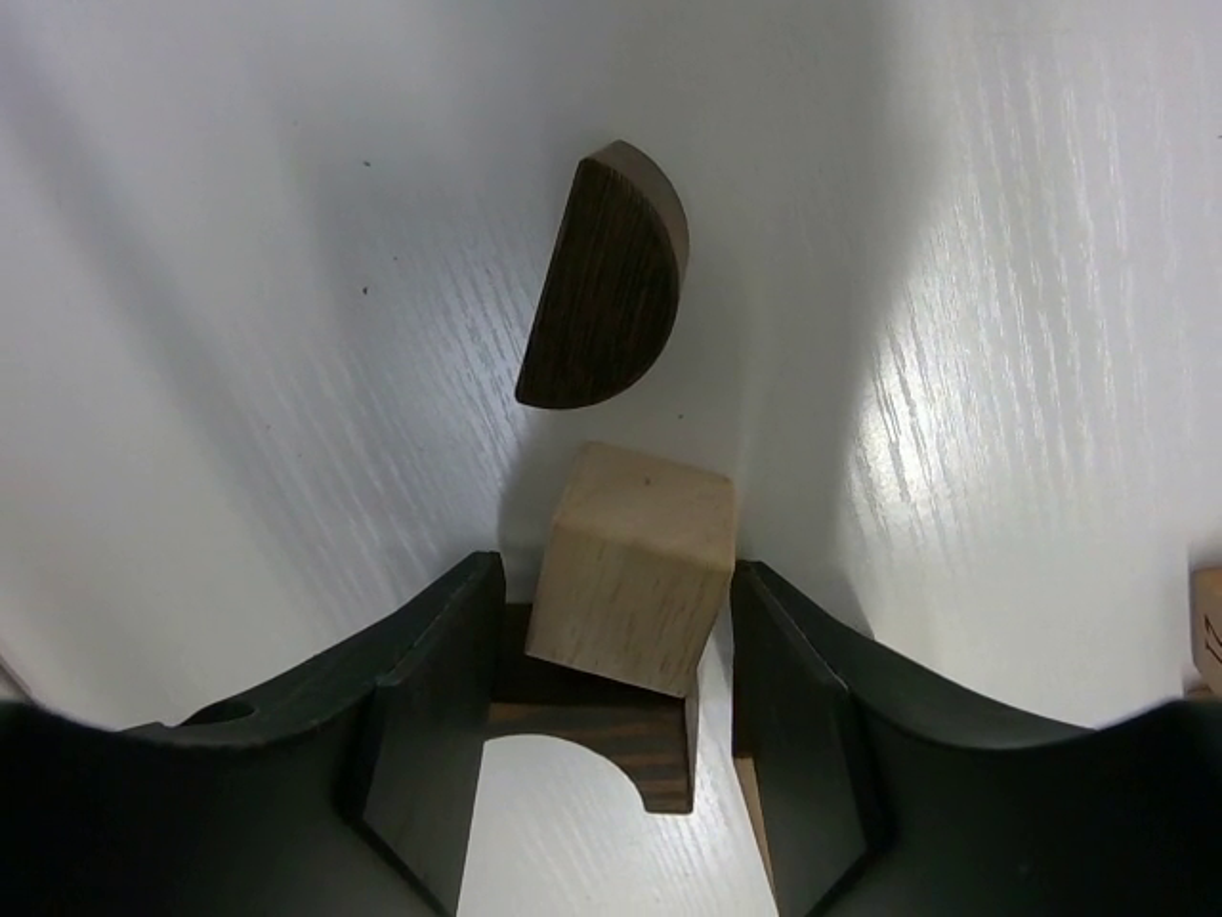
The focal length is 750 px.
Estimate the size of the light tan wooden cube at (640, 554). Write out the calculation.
Real size ≈ 3.9 cm
Edges: (607, 675), (666, 461)
Size in the image = √((666 - 607)² + (675 - 461)²) = 222 px
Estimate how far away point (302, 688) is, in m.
0.083
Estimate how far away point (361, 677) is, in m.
0.086
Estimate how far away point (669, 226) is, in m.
0.100
